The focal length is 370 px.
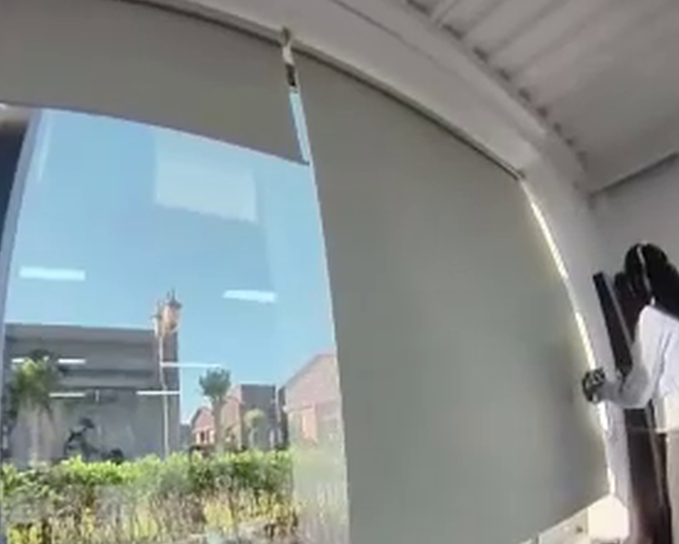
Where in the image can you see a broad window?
[114,358]

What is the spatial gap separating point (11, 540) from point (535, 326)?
88.08 inches

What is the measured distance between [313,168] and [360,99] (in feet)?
1.938

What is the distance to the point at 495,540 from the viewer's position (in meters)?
1.212

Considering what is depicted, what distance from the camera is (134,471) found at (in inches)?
25.61

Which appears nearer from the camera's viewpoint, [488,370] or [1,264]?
[1,264]

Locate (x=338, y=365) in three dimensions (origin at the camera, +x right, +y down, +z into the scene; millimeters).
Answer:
(2, 256, 1025)

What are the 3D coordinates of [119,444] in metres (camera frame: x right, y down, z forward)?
(-0.476, 0.364, 0.657)

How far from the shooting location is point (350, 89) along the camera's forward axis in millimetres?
1635

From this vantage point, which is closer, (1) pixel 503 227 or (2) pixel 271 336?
(2) pixel 271 336

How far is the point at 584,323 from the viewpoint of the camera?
2.158m

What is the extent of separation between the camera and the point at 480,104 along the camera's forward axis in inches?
80.84

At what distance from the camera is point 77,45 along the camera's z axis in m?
0.910

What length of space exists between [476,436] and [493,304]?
0.613m

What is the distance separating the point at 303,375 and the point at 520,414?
1.119 m

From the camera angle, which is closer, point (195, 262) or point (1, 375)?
point (1, 375)

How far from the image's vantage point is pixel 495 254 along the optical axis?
1.864 meters

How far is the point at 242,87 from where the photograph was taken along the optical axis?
1.227 meters
